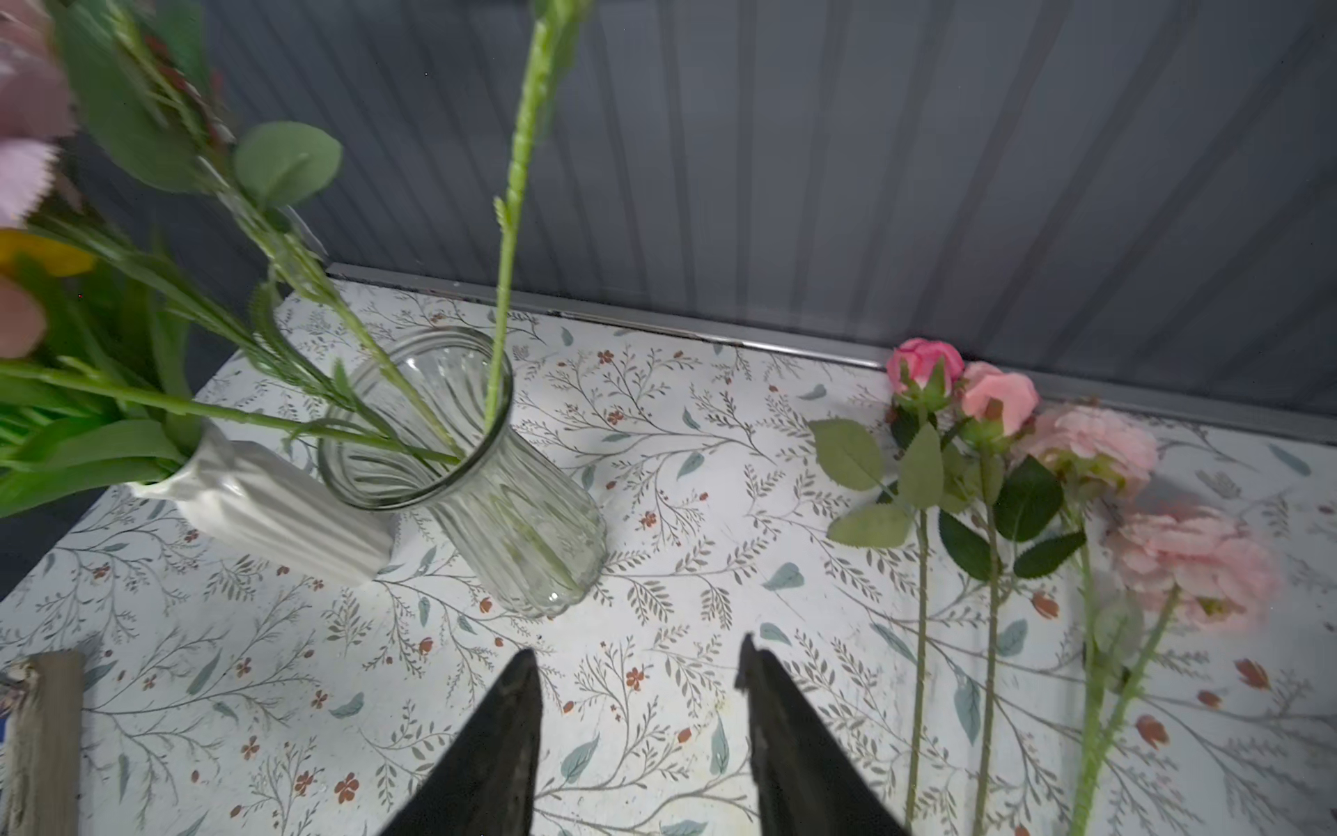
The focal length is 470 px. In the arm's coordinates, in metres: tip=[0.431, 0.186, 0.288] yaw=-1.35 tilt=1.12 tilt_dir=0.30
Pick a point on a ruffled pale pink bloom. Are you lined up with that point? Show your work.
Ruffled pale pink bloom: pixel (1093, 433)
Spot straight below the gripper: (710, 759)
Gap right in the picture: about 0.270 m
Gap up in the picture: about 0.164 m
Picture right, in the arm's axes = (cos(yaw), sin(yaw)) = (cos(-1.35), sin(-1.35)) = (0.219, -0.976)
Picture up, in the arm's axes = (-sin(yaw), cos(yaw)) = (0.976, 0.219)
Move = gap right * picture right + gap up * picture up = 0.270 * (0.219, -0.976) + 0.164 * (0.976, 0.219) = (0.219, -0.228) m
Target = tip + move = (0.431, 0.186) + (0.219, -0.228) = (0.650, -0.042) m
Distance to move = sqrt(0.219^2 + (-0.228)^2) = 0.316 m
Lined up (within 0.02 m)? 0.316 >= 0.02, so no
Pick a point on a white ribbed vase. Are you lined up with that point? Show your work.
White ribbed vase: pixel (239, 492)
Spot straight below the gripper: (710, 759)
Gap right in the picture: about -0.282 m
Gap up in the picture: about 0.121 m
Picture right, in the arm's axes = (cos(yaw), sin(yaw)) = (cos(-1.35), sin(-1.35)) = (0.219, -0.976)
Picture up, in the arm's axes = (-sin(yaw), cos(yaw)) = (0.976, 0.219)
Move = gap right * picture right + gap up * picture up = -0.282 * (0.219, -0.976) + 0.121 * (0.976, 0.219) = (0.056, 0.302) m
Target = tip + move = (0.431, 0.186) + (0.056, 0.302) = (0.487, 0.488) m
Distance to move = sqrt(0.056^2 + 0.302^2) = 0.307 m
Lined up (within 0.02 m)? 0.307 >= 0.02, so no
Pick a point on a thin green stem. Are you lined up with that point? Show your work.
Thin green stem: pixel (1093, 759)
Spot straight below the gripper: (710, 759)
Gap right in the picture: about 0.220 m
Gap up in the picture: about 0.000 m
Picture right, in the arm's axes = (cos(yaw), sin(yaw)) = (cos(-1.35), sin(-1.35)) = (0.219, -0.976)
Picture up, in the arm's axes = (-sin(yaw), cos(yaw)) = (0.976, 0.219)
Move = gap right * picture right + gap up * picture up = 0.220 * (0.219, -0.976) + 0.000 * (0.976, 0.219) = (0.048, -0.215) m
Target = tip + move = (0.431, 0.186) + (0.048, -0.215) = (0.479, -0.029) m
Distance to move = sqrt(0.048^2 + (-0.215)^2) = 0.220 m
Lined up (within 0.02 m)? 0.220 >= 0.02, so no
